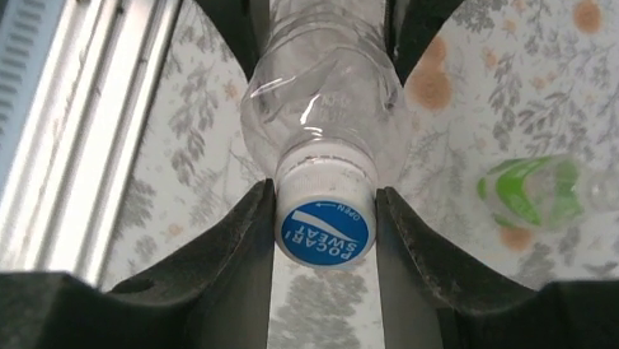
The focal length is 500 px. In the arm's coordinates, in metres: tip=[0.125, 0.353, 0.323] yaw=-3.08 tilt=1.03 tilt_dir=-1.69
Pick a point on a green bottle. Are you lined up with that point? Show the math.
Green bottle: pixel (549, 191)
Spot straight below the gripper: (327, 196)
Offset right in the image ≈ 0.241 m
Offset up in the image ≈ 0.004 m
Image right, in the arm's axes = (cos(yaw), sin(yaw)) = (cos(-3.08), sin(-3.08)) = (-0.998, -0.062)
Image up, in the arm's axes = (-sin(yaw), cos(yaw)) = (0.062, -0.998)
Move = offset right · image right + offset up · image up = 0.241 · (-0.998, -0.062) + 0.004 · (0.062, -0.998) = (-0.240, -0.019) m
Target = tip + move = (0.125, 0.353) + (-0.240, -0.019) = (-0.115, 0.334) m
Length of the move = √((-0.240)² + (-0.019)²) = 0.241 m
Lined up (within 0.02 m)? 0.241 ≥ 0.02, so no
